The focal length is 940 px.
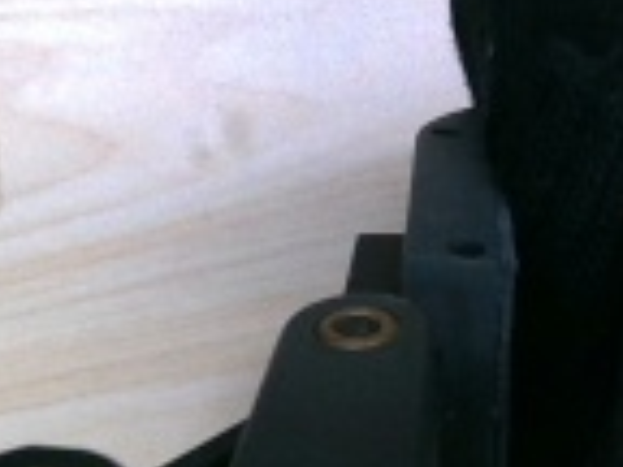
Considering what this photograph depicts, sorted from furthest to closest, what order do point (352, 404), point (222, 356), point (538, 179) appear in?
1. point (222, 356)
2. point (538, 179)
3. point (352, 404)

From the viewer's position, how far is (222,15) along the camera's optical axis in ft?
0.659

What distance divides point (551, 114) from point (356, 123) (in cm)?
10.7

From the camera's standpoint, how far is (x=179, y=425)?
7.55 inches

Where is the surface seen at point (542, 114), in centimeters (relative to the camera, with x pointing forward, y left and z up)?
(9.0, -2.3, 1.2)

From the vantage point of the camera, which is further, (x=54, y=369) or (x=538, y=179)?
(x=54, y=369)

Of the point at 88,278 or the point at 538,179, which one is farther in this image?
the point at 88,278

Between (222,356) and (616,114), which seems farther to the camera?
(222,356)

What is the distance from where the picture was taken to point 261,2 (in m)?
0.201

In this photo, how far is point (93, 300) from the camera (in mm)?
196

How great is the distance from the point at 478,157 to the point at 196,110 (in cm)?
10.7

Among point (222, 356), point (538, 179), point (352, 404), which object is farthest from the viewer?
point (222, 356)

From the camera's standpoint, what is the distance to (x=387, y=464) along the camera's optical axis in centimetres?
6.2

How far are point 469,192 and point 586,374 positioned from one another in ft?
0.072

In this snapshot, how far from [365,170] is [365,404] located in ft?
0.422

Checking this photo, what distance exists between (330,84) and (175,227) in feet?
0.140

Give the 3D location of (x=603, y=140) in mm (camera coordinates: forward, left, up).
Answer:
(89, -29, 9)

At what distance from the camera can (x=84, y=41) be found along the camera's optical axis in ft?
0.665

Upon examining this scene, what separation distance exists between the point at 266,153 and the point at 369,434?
13.6 centimetres

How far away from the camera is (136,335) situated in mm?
195

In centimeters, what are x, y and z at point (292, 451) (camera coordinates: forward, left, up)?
(6.5, 0.1, -1.5)

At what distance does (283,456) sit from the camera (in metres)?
0.064

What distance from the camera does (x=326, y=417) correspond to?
0.223 ft
